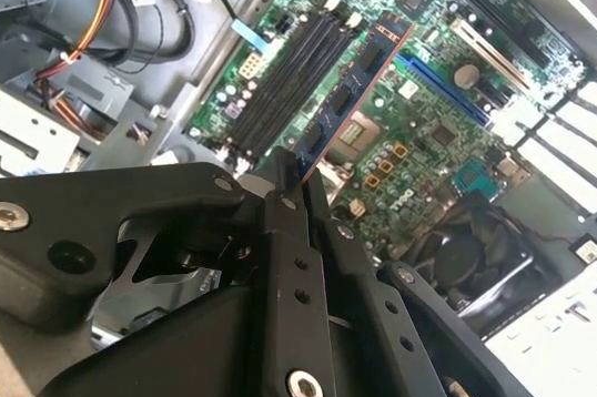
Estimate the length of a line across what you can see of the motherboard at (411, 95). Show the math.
True span ≈ 25.2 cm
Edges: (272, 2), (524, 170)
Span in pixels = √((524 - 272)² + (170 - 2)²) = 303 px
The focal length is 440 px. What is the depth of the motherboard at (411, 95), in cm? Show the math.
Distance from the camera = focal length × true span / span in pixels = 440 × 25.2 / 303 = 36.6 cm
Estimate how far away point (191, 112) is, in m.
0.383
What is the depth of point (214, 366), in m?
0.068
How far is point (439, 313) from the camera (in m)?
0.105
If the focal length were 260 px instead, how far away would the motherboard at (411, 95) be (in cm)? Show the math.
Distance from the camera = focal length × true span / span in pixels = 260 × 25.2 / 303 = 21.6 cm
